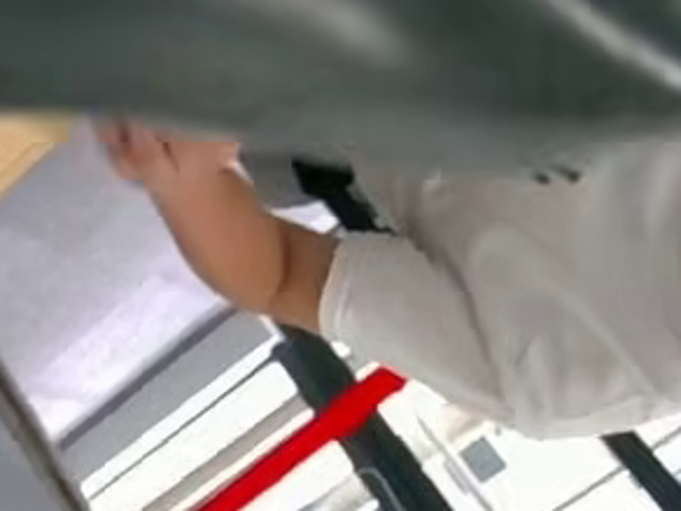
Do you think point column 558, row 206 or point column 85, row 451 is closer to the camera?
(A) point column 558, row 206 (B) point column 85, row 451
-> A
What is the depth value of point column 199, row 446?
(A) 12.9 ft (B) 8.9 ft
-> A
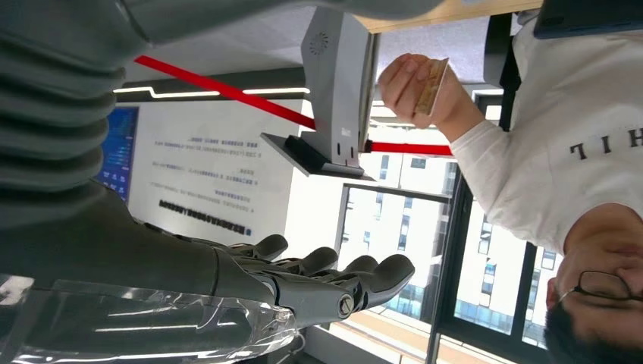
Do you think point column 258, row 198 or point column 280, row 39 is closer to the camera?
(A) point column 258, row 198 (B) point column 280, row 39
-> B
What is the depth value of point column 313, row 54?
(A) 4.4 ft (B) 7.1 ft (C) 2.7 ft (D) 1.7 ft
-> A
